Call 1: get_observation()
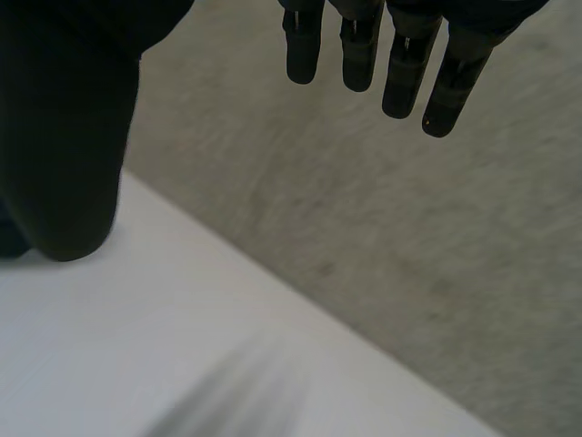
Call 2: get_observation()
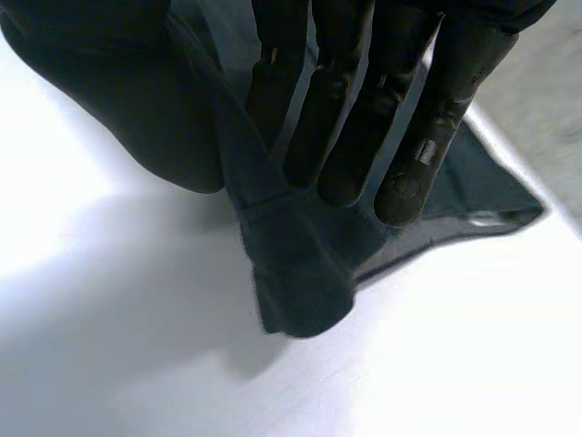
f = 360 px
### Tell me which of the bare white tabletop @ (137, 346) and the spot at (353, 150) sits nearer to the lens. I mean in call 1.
the bare white tabletop @ (137, 346)

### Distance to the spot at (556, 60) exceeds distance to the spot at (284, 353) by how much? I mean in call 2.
~340 mm

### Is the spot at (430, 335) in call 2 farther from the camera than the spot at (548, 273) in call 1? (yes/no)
no

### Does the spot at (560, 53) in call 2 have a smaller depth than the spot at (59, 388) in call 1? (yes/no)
no

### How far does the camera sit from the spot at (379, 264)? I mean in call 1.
~649 mm

